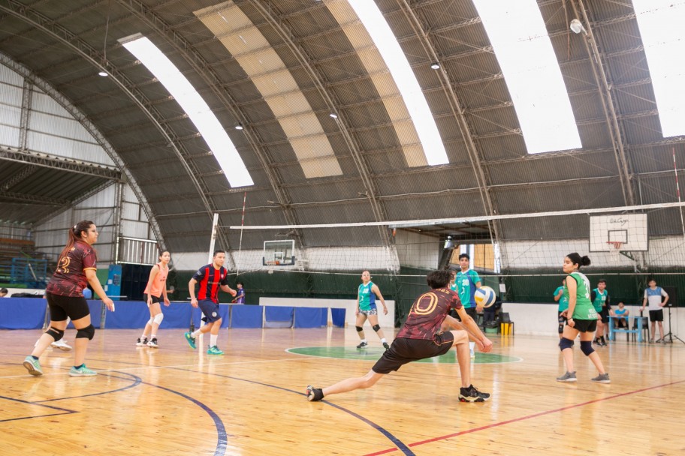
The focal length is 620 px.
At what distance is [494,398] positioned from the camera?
21.6 ft

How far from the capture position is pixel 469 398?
243 inches

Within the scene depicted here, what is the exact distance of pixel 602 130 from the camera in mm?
24656

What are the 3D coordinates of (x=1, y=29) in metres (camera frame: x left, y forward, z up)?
(17.01, 30.83, 9.90)

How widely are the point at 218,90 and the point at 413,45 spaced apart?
1041cm

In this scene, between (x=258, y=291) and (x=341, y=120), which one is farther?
(x=258, y=291)

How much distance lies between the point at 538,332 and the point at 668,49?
39.6 ft

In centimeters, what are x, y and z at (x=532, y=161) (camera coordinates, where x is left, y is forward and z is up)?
(-815, 2659, 286)

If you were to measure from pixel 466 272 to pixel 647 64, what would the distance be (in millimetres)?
15358

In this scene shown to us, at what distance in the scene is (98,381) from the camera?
6672 mm

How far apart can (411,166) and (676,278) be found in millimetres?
12147

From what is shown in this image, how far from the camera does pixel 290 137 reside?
31.0 meters

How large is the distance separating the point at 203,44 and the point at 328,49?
6.31 meters

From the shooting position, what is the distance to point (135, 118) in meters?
34.9

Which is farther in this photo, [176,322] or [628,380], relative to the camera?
[176,322]

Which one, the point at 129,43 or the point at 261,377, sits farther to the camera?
the point at 129,43

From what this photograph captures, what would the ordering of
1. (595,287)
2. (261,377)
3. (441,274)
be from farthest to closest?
(595,287)
(261,377)
(441,274)

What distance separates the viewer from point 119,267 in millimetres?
37719

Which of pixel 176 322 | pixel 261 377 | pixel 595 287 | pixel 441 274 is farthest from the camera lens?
pixel 595 287

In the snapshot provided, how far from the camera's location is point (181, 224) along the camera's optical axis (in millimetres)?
38625

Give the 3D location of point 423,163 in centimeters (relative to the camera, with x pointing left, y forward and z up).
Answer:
(-376, 2880, 302)

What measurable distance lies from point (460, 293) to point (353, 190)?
786 inches

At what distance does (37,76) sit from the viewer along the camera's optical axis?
34.5 m
